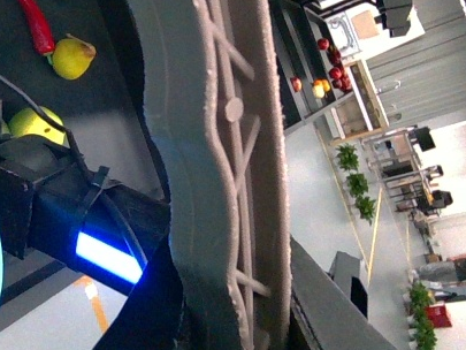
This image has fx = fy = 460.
Let's figure out how wide the small yellow fruit at pixel column 73, row 55 is. Measure in mm. A rough figure will do. Format: JSON
Answer: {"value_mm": 62}
What's the camera's distance to the small yellow fruit at pixel column 73, row 55, in mm? A rough figure will do. Format: JSON
Answer: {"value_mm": 785}
